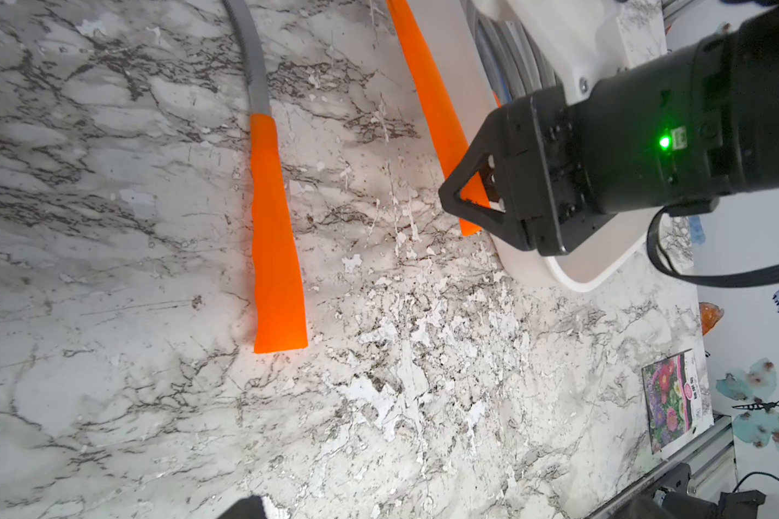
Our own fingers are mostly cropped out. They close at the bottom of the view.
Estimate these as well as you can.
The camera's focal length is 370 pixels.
**Question:** Looking down the gripper's axis, how far ahead of the tips is the orange handle at (x=278, y=274) (m)?
**Answer:** In the gripper's forward direction, the gap from the tips to the orange handle at (x=278, y=274) measures 0.150 meters.

**Question:** Does the end effector have to travel left to line up with the orange handle at (x=278, y=274)? Reply YES or NO.
**Answer:** YES.

